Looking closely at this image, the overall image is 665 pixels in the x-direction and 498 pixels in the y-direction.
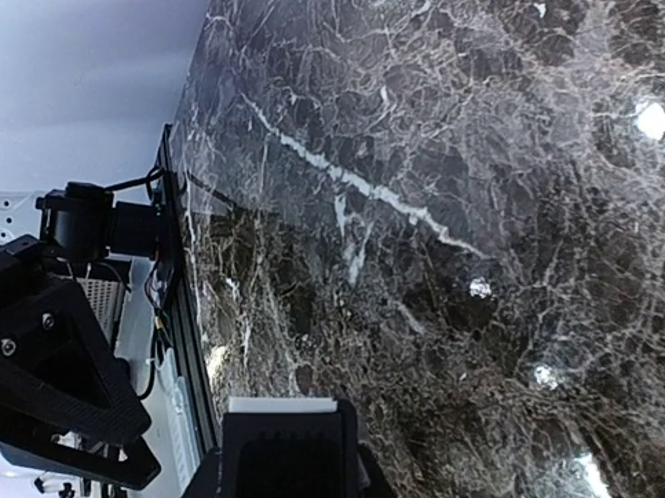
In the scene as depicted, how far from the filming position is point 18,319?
15.6 centimetres

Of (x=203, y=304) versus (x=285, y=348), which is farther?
(x=203, y=304)

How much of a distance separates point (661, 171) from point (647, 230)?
0.046ft

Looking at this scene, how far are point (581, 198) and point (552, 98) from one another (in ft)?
0.10

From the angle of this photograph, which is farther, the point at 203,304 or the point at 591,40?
the point at 203,304

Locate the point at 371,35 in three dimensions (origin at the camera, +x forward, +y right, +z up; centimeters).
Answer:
(20.4, 1.9, 9.9)

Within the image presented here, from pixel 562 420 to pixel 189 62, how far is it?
63.7 centimetres

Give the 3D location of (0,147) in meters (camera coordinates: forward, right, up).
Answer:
(0.589, -0.509, 0.154)

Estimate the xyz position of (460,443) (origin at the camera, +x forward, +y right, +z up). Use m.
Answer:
(0.136, 0.041, -0.061)

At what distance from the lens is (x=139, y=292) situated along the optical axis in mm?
678

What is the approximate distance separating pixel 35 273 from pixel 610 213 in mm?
215

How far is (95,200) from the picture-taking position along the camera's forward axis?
1.508 feet

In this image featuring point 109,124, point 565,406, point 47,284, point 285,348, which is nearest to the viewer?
point 565,406

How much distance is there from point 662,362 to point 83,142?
736 mm

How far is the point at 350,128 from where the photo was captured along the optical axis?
0.21m

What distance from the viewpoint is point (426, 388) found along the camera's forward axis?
153 mm

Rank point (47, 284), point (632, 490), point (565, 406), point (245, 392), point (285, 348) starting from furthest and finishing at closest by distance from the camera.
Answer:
point (245, 392)
point (285, 348)
point (47, 284)
point (565, 406)
point (632, 490)

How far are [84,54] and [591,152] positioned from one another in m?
0.64

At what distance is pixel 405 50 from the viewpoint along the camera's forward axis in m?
0.18

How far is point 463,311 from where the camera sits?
0.473 feet

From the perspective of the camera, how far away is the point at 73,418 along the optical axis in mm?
142

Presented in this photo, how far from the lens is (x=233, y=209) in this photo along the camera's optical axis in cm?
34.1
